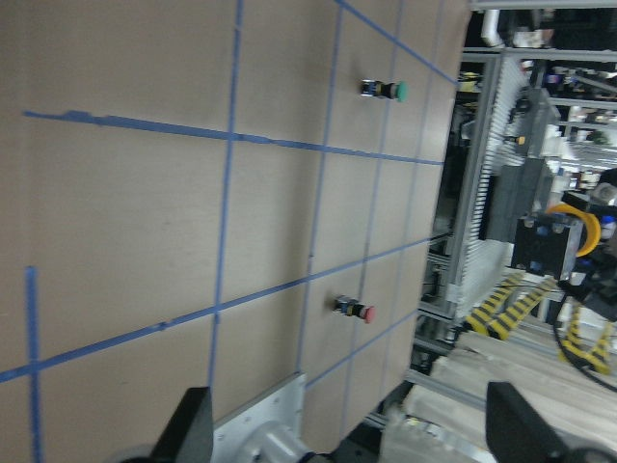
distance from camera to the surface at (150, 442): 20.7 inches
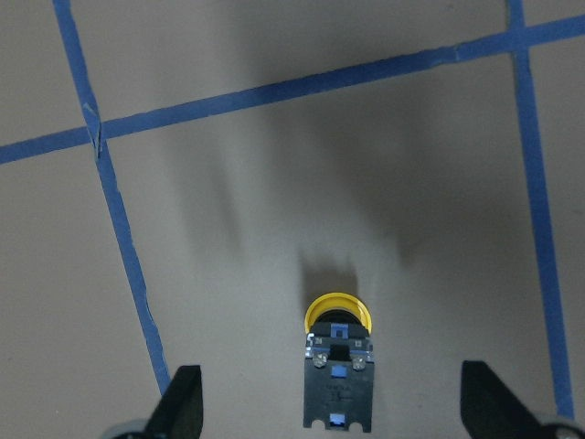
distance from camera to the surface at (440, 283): 9.4 inches
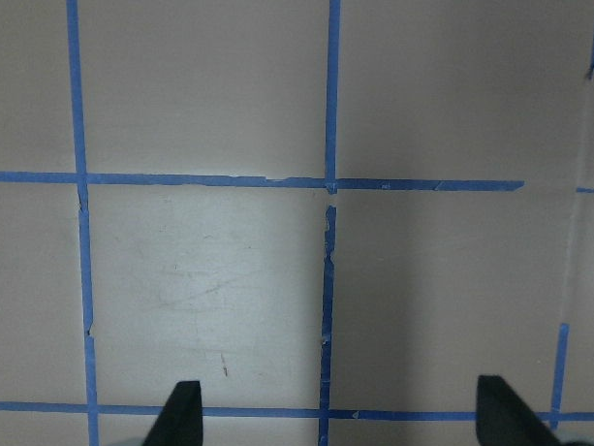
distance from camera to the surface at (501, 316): 17.7 inches
